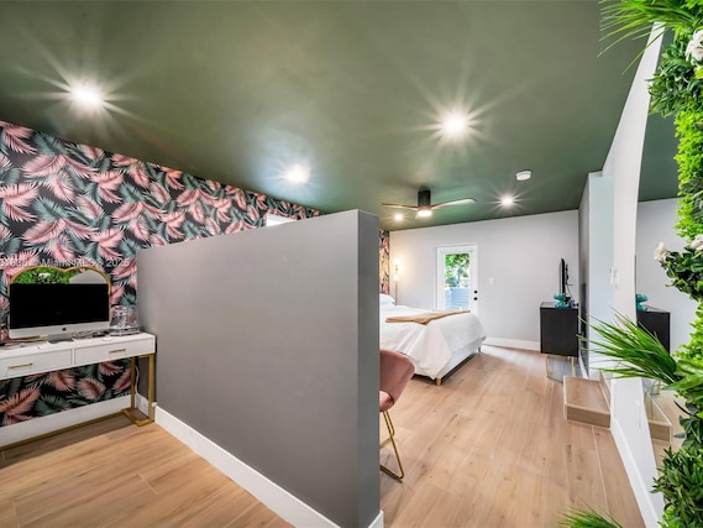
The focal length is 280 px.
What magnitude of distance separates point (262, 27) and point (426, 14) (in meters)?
0.79

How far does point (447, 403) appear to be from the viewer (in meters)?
2.93

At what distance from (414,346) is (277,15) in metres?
3.28

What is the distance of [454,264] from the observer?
20.5 ft

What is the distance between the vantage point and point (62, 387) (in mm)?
2645

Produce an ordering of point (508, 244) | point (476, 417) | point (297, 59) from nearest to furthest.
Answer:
point (297, 59) → point (476, 417) → point (508, 244)

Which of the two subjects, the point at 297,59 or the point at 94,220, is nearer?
the point at 297,59

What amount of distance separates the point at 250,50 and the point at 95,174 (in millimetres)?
2297

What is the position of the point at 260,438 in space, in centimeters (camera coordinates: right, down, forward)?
(-54, 104, 174)

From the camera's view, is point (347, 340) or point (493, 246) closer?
point (347, 340)

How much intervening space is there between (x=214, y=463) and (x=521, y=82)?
3.25 metres

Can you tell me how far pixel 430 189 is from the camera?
3.77m

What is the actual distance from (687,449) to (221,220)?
4.17m

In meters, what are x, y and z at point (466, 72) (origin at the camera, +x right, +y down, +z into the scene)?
(0.68, -1.12, 1.63)

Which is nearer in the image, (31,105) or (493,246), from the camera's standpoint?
(31,105)

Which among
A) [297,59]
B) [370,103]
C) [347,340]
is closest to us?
[347,340]

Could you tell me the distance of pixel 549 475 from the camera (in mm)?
1832

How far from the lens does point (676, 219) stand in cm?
96

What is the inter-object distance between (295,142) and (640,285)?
8.45 feet

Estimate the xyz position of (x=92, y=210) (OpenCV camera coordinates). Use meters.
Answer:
(-2.42, -0.50, 2.83)

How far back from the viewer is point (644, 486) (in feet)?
4.87

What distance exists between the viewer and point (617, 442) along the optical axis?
6.88ft

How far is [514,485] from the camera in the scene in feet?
5.81
